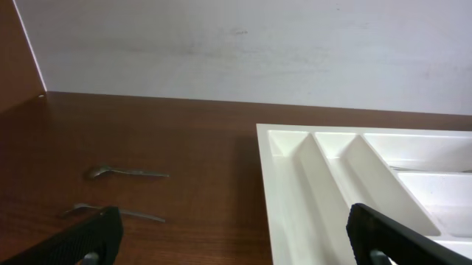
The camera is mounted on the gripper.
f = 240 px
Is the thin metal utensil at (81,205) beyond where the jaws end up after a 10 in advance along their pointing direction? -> no
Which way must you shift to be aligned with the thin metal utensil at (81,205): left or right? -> left
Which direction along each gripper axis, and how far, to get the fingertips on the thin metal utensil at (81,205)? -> left 8.0 in; down 5.9 in; forward 6.5 in
